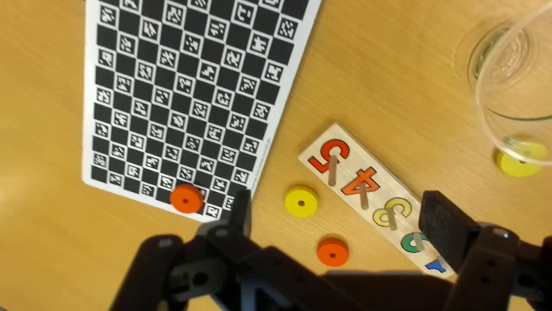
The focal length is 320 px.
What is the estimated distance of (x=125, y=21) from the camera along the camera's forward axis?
289 millimetres

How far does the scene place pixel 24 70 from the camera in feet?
1.16

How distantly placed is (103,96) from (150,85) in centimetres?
5.4

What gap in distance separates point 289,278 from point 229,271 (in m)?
0.03

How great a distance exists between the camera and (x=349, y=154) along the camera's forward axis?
309mm

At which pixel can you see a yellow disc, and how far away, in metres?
(301, 201), 0.353 metres

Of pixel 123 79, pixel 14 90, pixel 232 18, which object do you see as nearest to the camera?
pixel 232 18

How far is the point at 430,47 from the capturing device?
0.27 meters

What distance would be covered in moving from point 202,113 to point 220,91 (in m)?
0.03

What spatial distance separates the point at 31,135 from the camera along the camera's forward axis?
15.44 inches

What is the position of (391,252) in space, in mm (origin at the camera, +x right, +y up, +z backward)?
(131, -110, -365)

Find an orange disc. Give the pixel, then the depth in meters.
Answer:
(332, 252), 0.367 meters

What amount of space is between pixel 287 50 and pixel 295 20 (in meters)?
0.03

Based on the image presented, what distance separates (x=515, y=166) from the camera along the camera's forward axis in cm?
28.7

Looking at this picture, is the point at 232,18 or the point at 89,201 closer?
the point at 232,18

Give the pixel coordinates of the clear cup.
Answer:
(513, 107)

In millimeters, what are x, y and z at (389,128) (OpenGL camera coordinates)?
(107, 28, -302)

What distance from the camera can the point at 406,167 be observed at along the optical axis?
0.32 meters

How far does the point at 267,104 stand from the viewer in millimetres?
307
